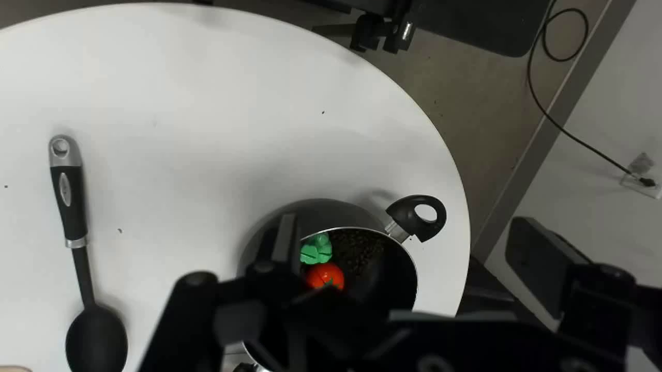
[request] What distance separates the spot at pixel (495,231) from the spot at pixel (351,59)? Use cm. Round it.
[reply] roughly 160 cm
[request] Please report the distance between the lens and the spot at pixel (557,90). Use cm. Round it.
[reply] 165 cm.
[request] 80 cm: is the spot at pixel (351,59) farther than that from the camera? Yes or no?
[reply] no
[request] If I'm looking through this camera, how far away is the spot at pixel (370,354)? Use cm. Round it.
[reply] The spot at pixel (370,354) sits about 8 cm away.
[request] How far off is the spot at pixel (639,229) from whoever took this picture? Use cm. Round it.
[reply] I'd estimate 135 cm.
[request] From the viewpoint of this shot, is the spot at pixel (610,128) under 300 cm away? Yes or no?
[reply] yes
